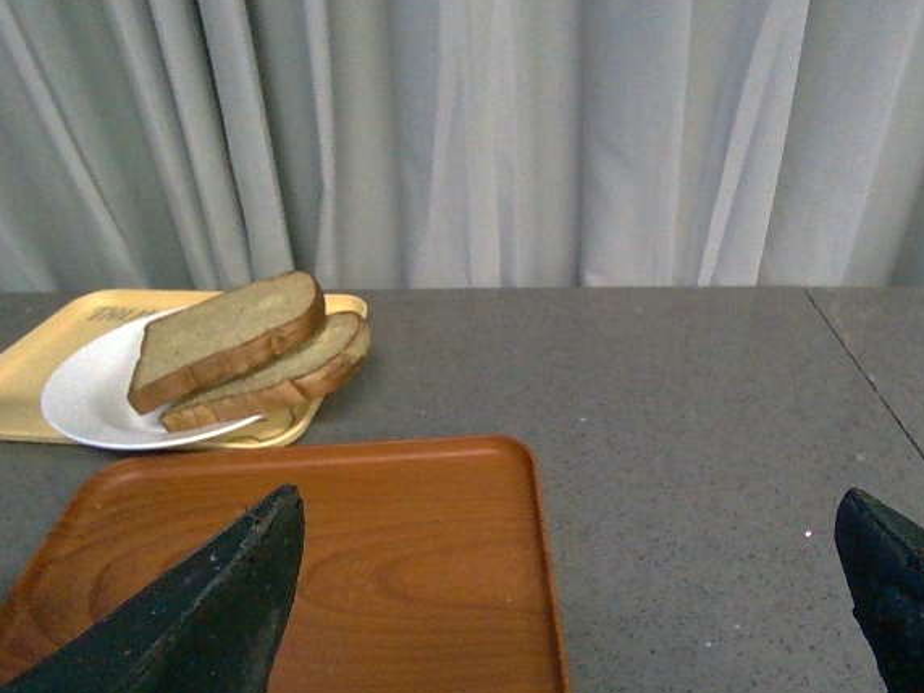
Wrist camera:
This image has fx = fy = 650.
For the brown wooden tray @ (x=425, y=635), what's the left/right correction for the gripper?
5.8 cm left

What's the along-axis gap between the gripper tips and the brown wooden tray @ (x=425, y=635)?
14.8 cm

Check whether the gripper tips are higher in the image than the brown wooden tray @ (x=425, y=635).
yes

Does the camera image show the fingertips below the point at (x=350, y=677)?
no

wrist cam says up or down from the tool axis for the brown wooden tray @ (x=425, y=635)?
down

